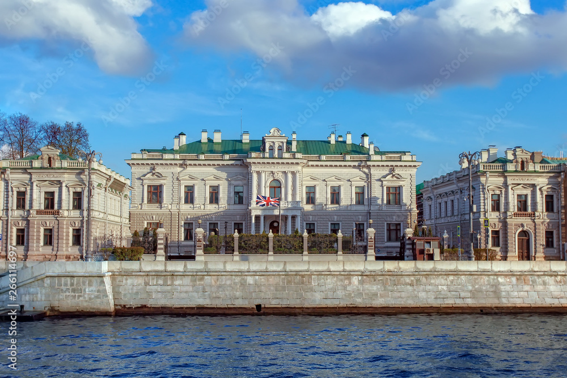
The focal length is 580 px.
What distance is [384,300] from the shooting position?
30.2 meters

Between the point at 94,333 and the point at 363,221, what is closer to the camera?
the point at 94,333

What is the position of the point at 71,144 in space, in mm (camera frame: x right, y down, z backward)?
(-22762, -4802, -62000)

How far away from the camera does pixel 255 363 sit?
20828 millimetres

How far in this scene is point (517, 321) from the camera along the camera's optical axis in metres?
28.3

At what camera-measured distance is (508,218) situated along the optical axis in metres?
51.9

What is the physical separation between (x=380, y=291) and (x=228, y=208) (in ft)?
85.7

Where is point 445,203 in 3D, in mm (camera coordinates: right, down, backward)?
(16913, 1535, -60219)

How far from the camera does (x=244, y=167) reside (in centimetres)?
5444

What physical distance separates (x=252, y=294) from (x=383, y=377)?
39.0 feet

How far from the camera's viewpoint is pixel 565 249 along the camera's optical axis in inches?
1950

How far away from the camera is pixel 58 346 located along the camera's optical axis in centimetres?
2272

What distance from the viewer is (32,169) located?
48156 millimetres

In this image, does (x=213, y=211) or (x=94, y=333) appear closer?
(x=94, y=333)

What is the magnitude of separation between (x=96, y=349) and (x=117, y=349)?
820mm

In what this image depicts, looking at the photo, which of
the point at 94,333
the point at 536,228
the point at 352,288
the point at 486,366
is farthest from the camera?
the point at 536,228

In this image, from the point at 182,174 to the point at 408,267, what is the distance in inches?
1134

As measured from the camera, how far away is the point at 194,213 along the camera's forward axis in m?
54.0

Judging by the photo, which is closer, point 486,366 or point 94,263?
point 486,366

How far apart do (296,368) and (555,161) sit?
1779 inches

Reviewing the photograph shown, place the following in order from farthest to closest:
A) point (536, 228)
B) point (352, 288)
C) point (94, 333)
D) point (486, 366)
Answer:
point (536, 228), point (352, 288), point (94, 333), point (486, 366)

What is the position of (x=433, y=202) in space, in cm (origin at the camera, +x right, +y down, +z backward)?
(1656, 144, -6388)

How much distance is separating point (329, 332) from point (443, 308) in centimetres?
780
